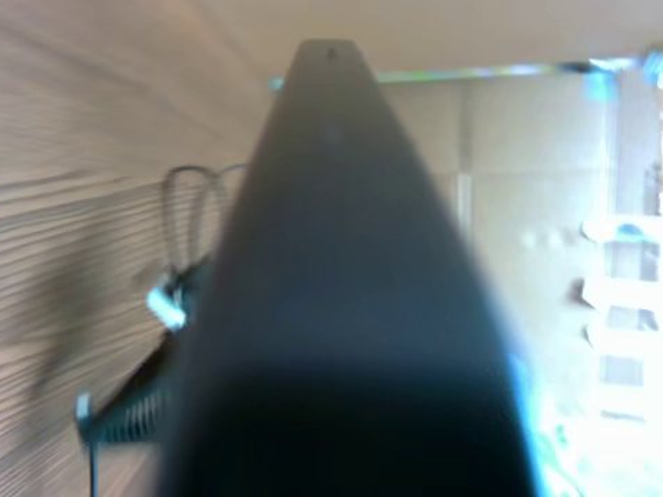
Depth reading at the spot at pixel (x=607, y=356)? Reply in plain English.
The depth is 109.6 cm.

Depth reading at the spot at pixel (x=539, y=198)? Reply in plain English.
The depth is 106.6 cm.

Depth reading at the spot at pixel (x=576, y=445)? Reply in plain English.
The depth is 113.0 cm.

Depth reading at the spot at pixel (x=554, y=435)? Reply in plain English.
The depth is 113.0 cm.

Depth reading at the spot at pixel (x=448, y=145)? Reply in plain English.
The depth is 107.4 cm.

